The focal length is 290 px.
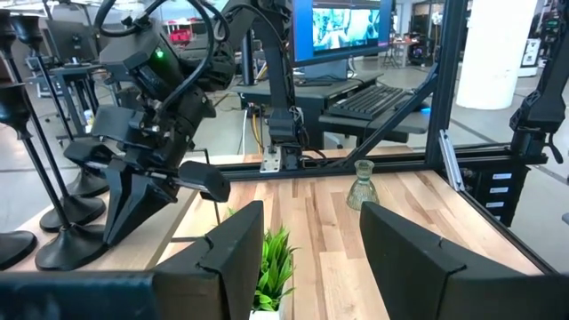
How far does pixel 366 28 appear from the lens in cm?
115.7

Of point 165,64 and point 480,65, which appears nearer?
point 165,64

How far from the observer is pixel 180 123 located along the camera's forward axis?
0.332 metres

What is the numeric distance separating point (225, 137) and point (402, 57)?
3.144 meters

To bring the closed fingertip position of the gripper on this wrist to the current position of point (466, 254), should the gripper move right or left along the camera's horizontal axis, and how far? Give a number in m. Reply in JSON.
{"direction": "right", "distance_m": 0.031}

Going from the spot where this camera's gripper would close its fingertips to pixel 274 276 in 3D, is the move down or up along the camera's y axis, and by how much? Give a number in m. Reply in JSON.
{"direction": "down", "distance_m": 0.111}

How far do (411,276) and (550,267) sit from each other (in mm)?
503

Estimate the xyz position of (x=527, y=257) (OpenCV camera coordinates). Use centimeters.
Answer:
(36.6, 14.4, 43.3)

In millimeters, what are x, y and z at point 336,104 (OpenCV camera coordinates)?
(174, -204, 1012)

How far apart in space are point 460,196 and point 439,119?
0.182 meters

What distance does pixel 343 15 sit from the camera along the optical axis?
1.042m

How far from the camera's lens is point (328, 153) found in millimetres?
827

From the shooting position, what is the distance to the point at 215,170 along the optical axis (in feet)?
1.004

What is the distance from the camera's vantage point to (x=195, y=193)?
1.348ft

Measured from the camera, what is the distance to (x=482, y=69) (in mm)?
3483

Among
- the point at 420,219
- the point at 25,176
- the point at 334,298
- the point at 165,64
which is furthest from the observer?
the point at 25,176

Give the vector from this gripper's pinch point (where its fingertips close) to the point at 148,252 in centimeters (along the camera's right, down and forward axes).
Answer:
(-14.8, 7.0, 17.6)

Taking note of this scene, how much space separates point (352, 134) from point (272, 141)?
1.036 ft

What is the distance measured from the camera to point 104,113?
0.281 metres

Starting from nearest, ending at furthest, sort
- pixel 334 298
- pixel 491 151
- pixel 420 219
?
pixel 334 298 → pixel 420 219 → pixel 491 151

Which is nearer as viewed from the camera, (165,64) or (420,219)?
(165,64)

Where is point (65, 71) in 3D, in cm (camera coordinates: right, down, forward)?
(-254.5, -104.6, 326.8)

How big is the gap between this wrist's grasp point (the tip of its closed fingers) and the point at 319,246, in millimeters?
401

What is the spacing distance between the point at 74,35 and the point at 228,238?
4.398 meters

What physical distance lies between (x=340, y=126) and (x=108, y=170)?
2.446 ft

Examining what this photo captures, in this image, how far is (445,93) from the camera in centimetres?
63.9

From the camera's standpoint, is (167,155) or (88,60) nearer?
(167,155)
